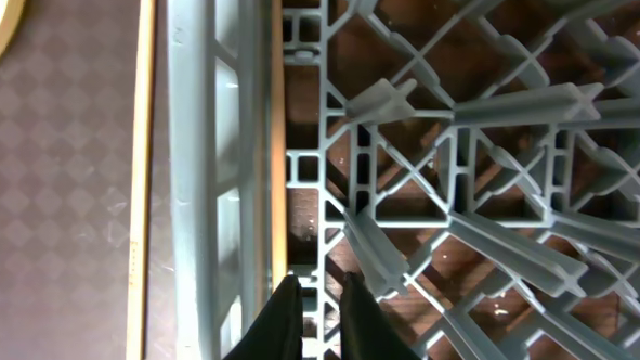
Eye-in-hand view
Operator: what is distance of the spot at (577, 105) to the camera
A) 96 mm
B) 59 mm
C) 36 mm
D) 157 mm
Robot: A
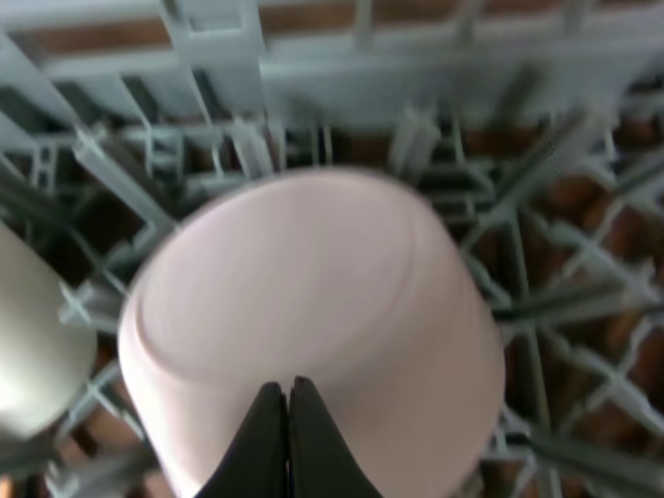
Operator: what is distance of the spot at (540, 212) to the camera
A) 54 mm
B) 87 mm
C) 223 mm
D) 139 mm
Robot: C
